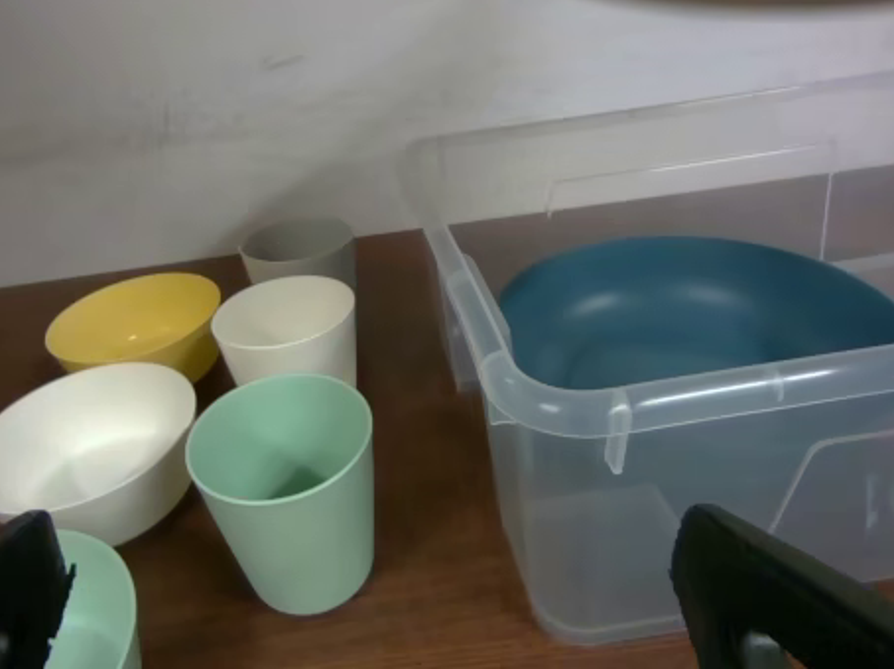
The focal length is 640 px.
Prompt: Placing a thin print of this photo face up on a lightbox and looking down, which side would the green cup appear on: left or right?
Response: Left.

Prompt: Which direction, right or left, would you tug the blue bowl at (x=635, y=311) to get it nearer the middle of the image?
Response: Left.

Prompt: If a marble started at the green cup and rolled straight toward the left edge of the photo, would it cross the photo's centre line?
Response: No.

